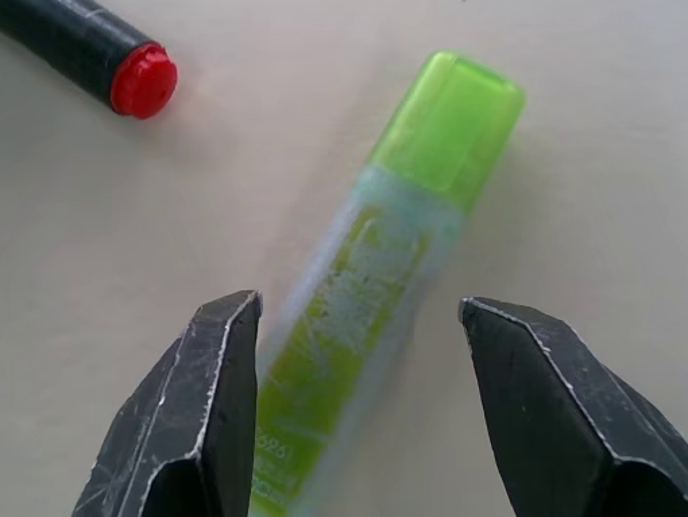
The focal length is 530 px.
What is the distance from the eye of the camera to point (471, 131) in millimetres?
119

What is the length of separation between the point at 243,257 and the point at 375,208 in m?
0.033

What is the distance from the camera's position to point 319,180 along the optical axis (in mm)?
131

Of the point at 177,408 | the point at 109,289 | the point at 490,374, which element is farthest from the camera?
the point at 109,289

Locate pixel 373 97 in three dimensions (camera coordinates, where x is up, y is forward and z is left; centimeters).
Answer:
(4.1, 13.6, -0.7)

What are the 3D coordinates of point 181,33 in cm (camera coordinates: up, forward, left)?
(5.9, 13.6, 4.2)

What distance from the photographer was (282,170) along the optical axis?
0.428 feet

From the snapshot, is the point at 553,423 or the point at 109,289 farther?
the point at 109,289

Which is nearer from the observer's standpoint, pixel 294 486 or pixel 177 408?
pixel 177 408

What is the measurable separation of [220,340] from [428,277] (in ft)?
0.188

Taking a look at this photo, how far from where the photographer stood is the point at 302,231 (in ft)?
0.418

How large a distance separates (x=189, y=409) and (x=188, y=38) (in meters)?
0.108

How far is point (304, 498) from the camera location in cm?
10.6

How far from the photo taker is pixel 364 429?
116 millimetres

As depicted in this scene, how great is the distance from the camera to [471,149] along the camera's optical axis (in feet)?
0.390

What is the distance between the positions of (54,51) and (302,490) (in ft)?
0.372

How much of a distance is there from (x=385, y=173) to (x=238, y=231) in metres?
0.037

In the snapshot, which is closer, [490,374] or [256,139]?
[490,374]

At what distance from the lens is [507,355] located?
3.26 inches

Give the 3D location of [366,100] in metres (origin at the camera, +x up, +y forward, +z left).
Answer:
(0.040, 0.136, -0.006)

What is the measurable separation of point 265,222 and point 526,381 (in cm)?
7.3

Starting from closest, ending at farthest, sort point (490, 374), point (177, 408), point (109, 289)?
point (177, 408)
point (490, 374)
point (109, 289)

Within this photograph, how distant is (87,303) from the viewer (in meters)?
0.119
